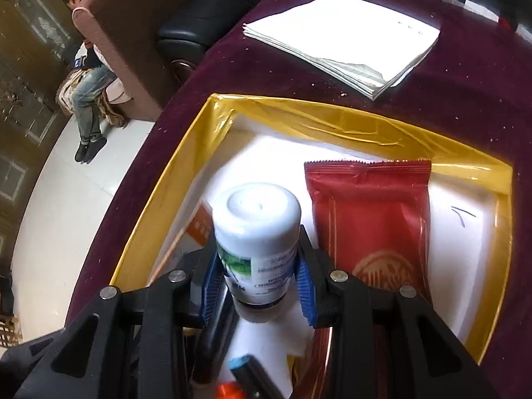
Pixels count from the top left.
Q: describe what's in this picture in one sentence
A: A black gripper holds a small white bottle over a yellow-edged box containing a red packet and other items, on a dark maroon cloth with a stack of white paper nearby and a seated person's legs in the background.
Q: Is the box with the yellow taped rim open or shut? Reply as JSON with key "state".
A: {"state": "open"}
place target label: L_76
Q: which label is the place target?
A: The place target label is L_76.
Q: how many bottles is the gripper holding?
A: The gripper is holding one bottle.
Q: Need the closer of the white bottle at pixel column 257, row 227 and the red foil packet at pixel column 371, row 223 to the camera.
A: The white bottle.
